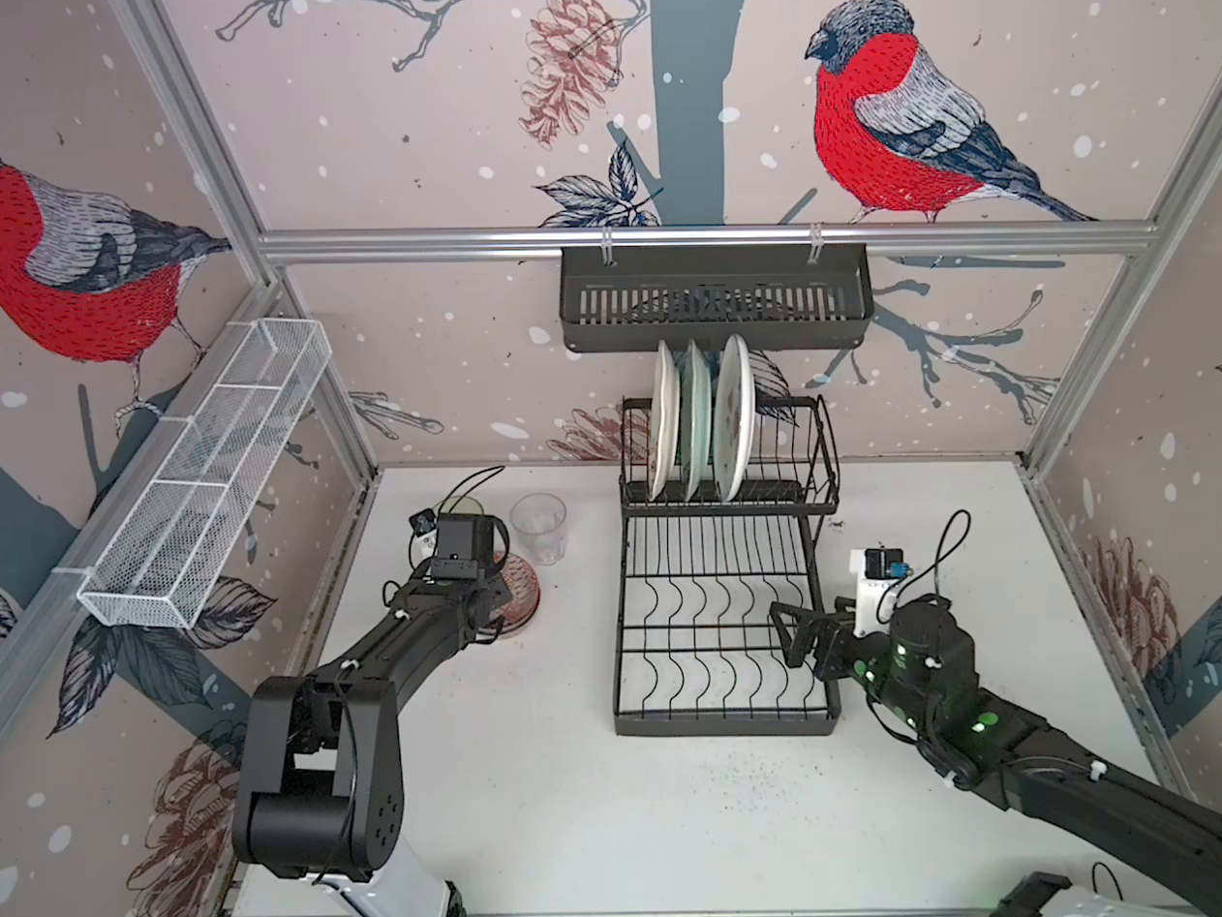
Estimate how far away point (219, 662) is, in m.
0.888
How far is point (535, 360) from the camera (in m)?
1.121
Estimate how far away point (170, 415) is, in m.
0.786
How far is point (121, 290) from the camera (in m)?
0.752
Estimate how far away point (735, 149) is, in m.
0.890
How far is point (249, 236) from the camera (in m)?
0.920
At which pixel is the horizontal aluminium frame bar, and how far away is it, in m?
(274, 242), 0.944 m
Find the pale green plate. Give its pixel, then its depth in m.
(695, 396), 0.780 m
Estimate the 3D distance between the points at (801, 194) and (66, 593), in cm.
92.3
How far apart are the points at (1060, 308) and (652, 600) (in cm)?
74.8
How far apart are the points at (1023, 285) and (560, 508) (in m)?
0.761
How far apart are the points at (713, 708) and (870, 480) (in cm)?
52.9
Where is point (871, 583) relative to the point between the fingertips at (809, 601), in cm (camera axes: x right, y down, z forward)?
4.3, -3.0, -10.3
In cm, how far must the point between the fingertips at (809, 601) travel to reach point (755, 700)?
18.3
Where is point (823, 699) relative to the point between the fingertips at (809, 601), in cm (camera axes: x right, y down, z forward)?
4.3, 14.2, 11.5
